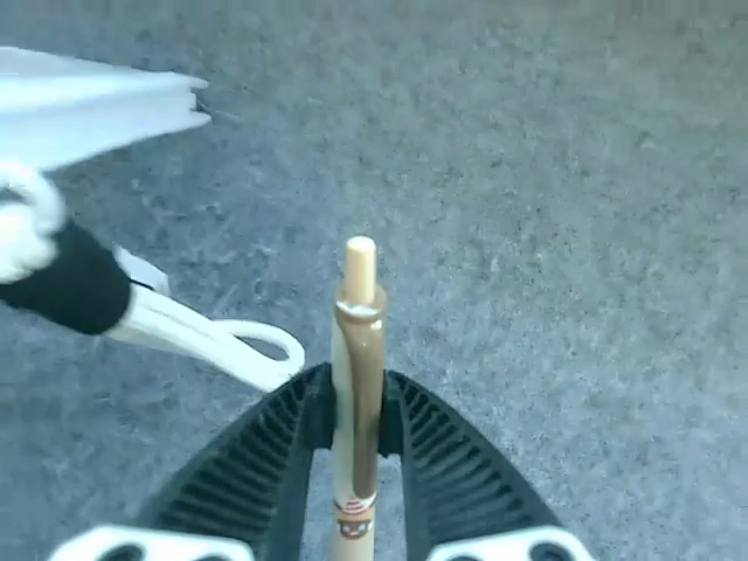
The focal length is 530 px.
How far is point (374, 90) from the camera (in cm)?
27.2
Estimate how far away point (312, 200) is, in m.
0.256
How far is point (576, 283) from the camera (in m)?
0.252
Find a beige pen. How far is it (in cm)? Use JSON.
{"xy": [359, 297], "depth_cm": 11.3}
